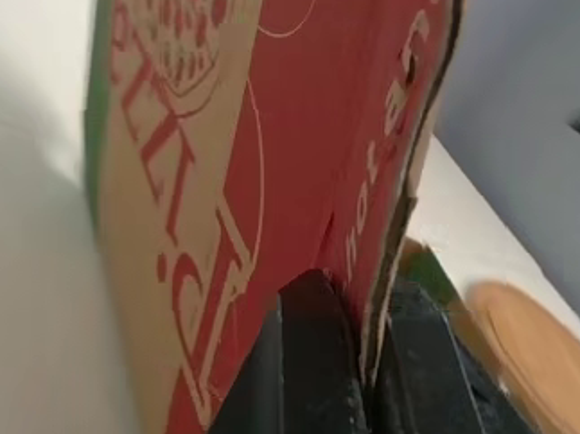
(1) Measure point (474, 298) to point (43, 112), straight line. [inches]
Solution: 13.8 in
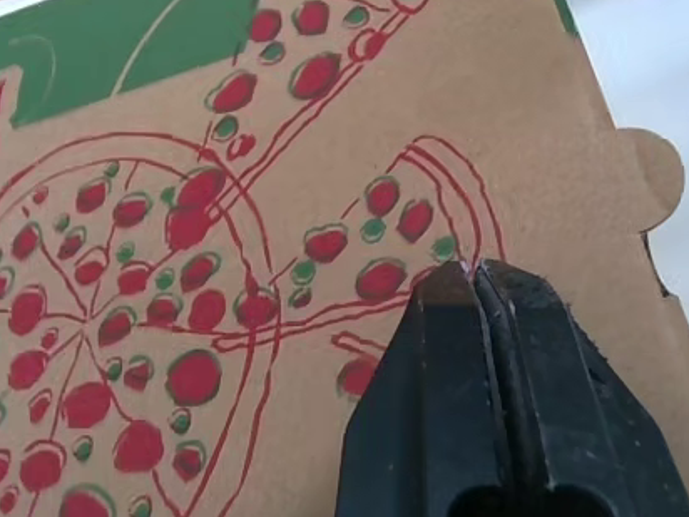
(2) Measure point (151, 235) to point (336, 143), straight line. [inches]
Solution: 1.6 in
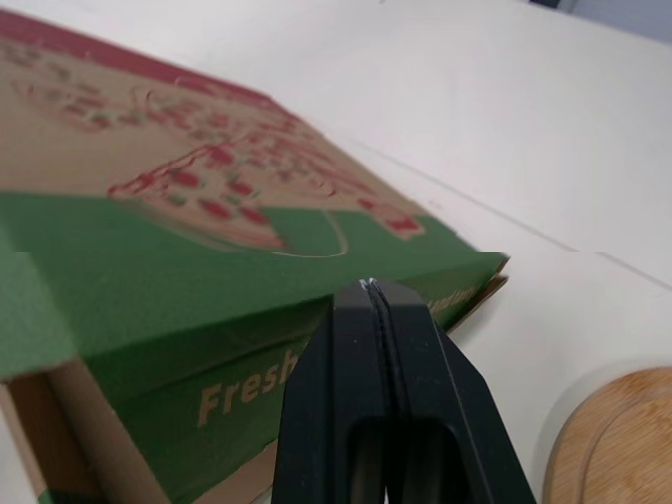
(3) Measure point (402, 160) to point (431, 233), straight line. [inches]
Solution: 5.6 in
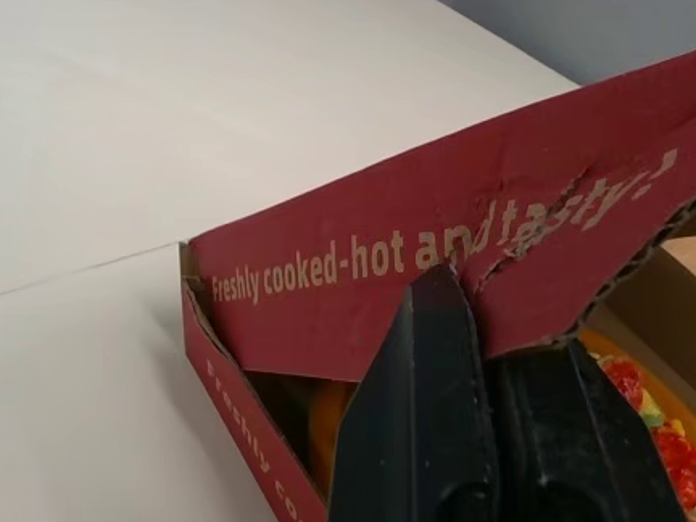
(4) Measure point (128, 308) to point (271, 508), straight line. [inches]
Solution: 3.7 in
